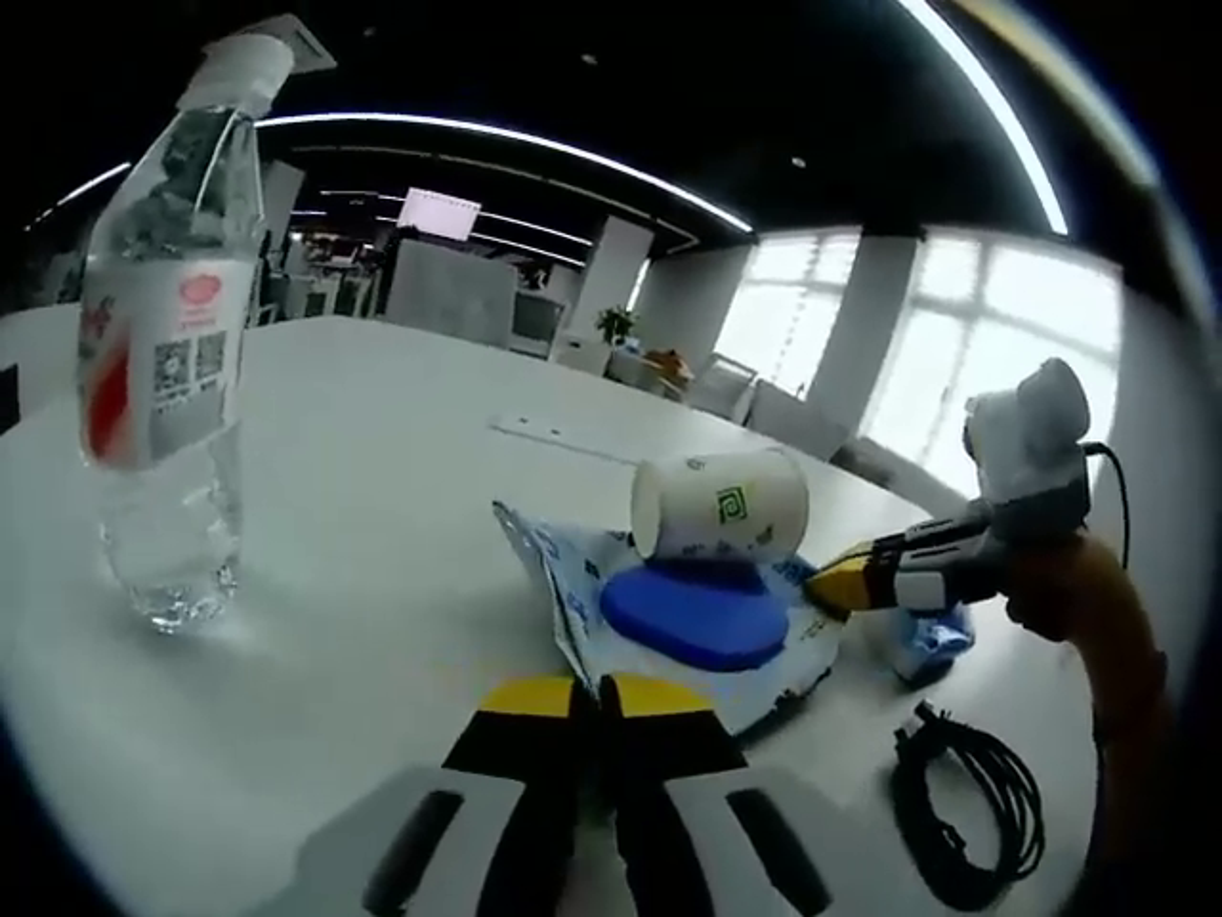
> Please work out how wide the paper cup is. Give it in centimeters.
5.5 centimeters
